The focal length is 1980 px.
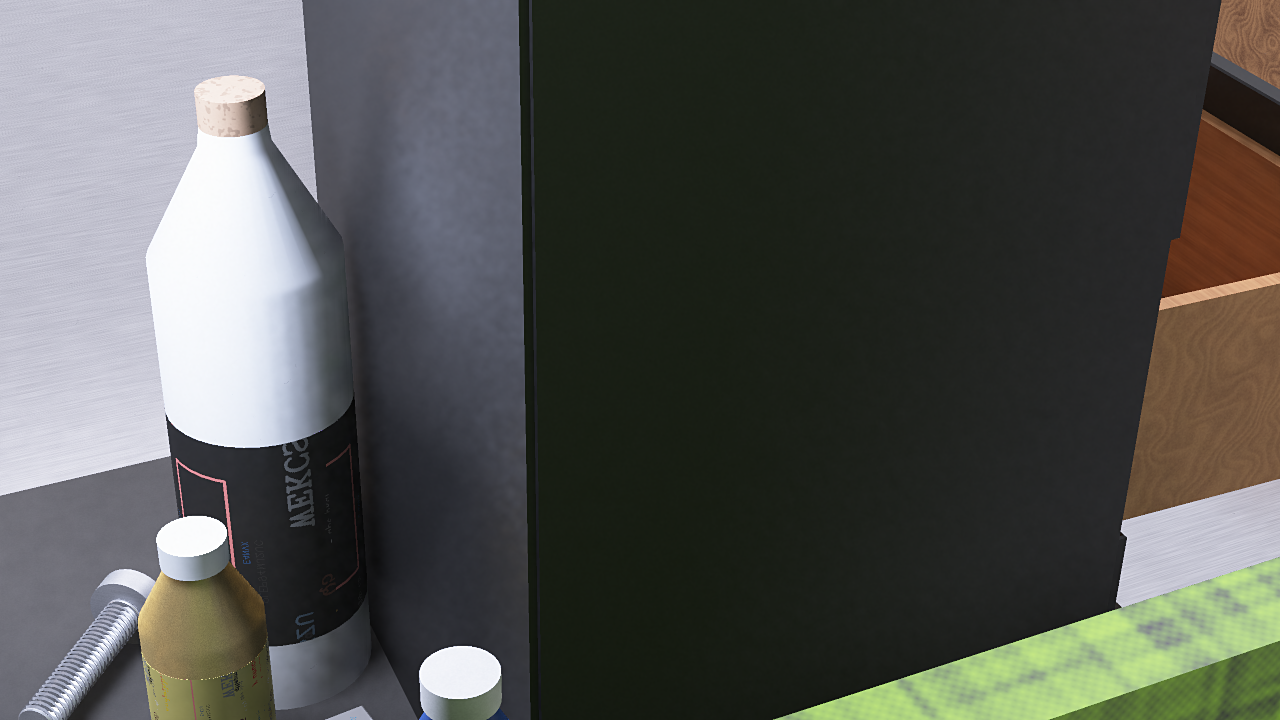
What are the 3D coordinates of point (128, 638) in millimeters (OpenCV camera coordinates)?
(-258, 140, 998)

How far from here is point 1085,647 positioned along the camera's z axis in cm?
35.9

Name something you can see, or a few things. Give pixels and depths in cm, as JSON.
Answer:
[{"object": "bolt", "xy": [93, 646], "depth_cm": 97.3}]

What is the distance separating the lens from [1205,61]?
761 millimetres

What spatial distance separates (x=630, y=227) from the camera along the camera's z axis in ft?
2.234

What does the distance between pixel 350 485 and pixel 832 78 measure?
365 millimetres

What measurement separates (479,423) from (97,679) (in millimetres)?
321

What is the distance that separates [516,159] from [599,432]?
11.4cm

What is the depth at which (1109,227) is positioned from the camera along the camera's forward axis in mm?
772

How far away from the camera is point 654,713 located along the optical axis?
2.626 ft

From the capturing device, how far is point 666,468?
0.740 metres

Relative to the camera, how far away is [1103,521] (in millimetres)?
855

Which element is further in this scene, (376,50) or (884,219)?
(376,50)

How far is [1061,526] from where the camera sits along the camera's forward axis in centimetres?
84.5

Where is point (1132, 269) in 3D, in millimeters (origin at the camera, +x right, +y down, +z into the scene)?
(196, -36, 788)

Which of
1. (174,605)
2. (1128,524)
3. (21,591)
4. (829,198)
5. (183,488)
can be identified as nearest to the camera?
(829,198)

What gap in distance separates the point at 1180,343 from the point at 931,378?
0.131m

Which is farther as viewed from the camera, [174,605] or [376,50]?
[174,605]
